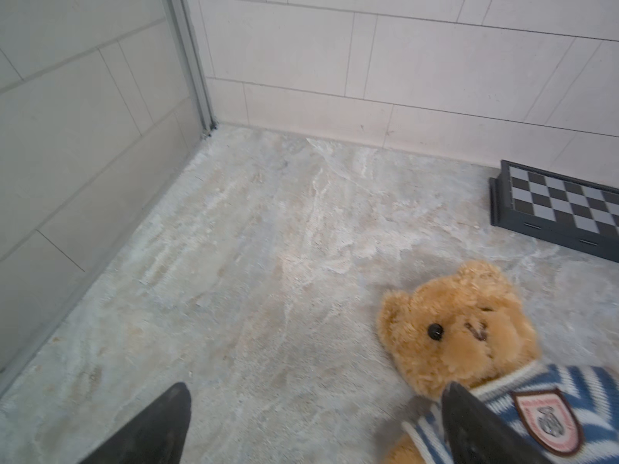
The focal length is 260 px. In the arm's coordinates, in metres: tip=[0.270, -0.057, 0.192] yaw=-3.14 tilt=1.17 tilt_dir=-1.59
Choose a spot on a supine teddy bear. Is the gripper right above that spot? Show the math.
Supine teddy bear: at (457, 332)
Spot straight below the gripper: (302, 448)
Offset right in the picture ≈ 0.123 m
Offset up in the picture ≈ 0.064 m
Picture right, in the arm's axes = (cos(yaw), sin(yaw)) = (cos(-3.14), sin(-3.14)) = (-1.000, -0.002)
Picture up, in the arm's axes = (-sin(yaw), cos(yaw)) = (0.002, -1.000)
Move = offset right · picture right + offset up · picture up = 0.123 · (-1.000, -0.002) + 0.064 · (0.002, -1.000) = (-0.123, -0.064) m
New position = tip + move = (0.270, -0.057) + (-0.123, -0.064) = (0.147, -0.121) m
Length of the move = √((-0.123)² + (-0.064)²) = 0.139 m
Lined up (within 0.02 m)? 0.139 ≥ 0.02, so no
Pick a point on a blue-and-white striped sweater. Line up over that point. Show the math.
Blue-and-white striped sweater: at (604, 393)
Spot straight below the gripper: (302, 448)
Offset right in the picture ≈ 0.206 m
Offset up in the picture ≈ 0.021 m
Picture right, in the arm's axes = (cos(yaw), sin(yaw)) = (cos(-3.14), sin(-3.14)) = (-1.000, -0.002)
Picture up, in the arm's axes = (-sin(yaw), cos(yaw)) = (0.002, -1.000)
Move = offset right · picture right + offset up · picture up = 0.206 · (-1.000, -0.002) + 0.021 · (0.002, -1.000) = (-0.206, -0.021) m
New position = tip + move = (0.270, -0.057) + (-0.206, -0.021) = (0.064, -0.078) m
Length of the move = √((-0.206)² + (-0.021)²) = 0.207 m
Lined up already (within 0.02 m)? 0.207 ≥ 0.02, so no
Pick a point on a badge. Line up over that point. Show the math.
Badge: at (545, 411)
Spot straight below the gripper: (302, 448)
Offset right in the picture ≈ 0.164 m
Offset up in the picture ≈ 0.012 m
Picture right, in the arm's axes = (cos(yaw), sin(yaw)) = (cos(-3.14), sin(-3.14)) = (-1.000, -0.002)
Picture up, in the arm's axes = (-sin(yaw), cos(yaw)) = (0.002, -1.000)
Move = offset right · picture right + offset up · picture up = 0.164 · (-1.000, -0.002) + 0.012 · (0.002, -1.000) = (-0.164, -0.012) m
New position = tip + move = (0.270, -0.057) + (-0.164, -0.012) = (0.106, -0.069) m
Length of the move = √((-0.164)² + (-0.012)²) = 0.164 m
Lined up already (within 0.02 m)? 0.164 ≥ 0.02, so no
